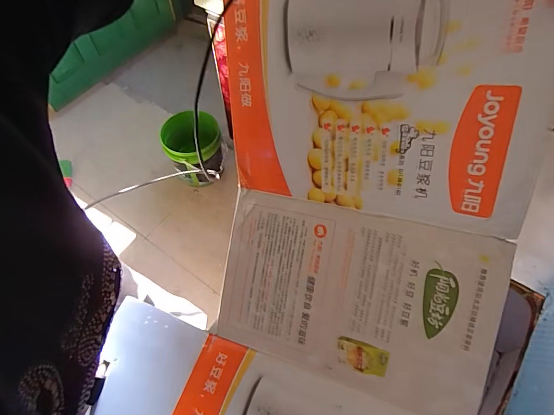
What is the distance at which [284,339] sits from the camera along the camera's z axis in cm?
51.1

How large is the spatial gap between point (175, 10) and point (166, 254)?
1470 millimetres

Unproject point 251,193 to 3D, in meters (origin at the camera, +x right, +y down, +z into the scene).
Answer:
(-0.036, -0.020, 0.524)

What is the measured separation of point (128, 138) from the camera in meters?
1.902

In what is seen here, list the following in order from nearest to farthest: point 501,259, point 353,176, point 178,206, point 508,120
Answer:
point 508,120 < point 501,259 < point 353,176 < point 178,206

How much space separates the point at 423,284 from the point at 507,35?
0.263 meters

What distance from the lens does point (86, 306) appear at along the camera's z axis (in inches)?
11.96

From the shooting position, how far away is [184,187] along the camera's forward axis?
1.665 meters

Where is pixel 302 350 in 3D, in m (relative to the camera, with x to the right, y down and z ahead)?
(0.034, 0.194, 0.501)

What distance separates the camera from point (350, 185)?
1.480 feet

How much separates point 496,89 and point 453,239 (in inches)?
6.27

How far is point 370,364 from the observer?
463 millimetres

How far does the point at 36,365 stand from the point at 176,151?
4.284 ft

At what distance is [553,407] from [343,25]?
0.568 m

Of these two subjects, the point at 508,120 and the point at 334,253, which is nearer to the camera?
the point at 508,120

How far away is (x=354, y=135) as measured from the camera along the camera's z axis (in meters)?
0.420

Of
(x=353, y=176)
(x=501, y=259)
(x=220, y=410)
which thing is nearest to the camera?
(x=501, y=259)

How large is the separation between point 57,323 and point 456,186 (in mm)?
384

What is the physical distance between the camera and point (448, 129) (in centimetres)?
36.8

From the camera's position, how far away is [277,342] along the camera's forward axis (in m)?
0.516

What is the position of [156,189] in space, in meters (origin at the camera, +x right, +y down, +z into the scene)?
(-0.537, -0.078, 1.643)

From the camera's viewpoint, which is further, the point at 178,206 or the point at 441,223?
the point at 178,206

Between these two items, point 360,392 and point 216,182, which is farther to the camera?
point 216,182
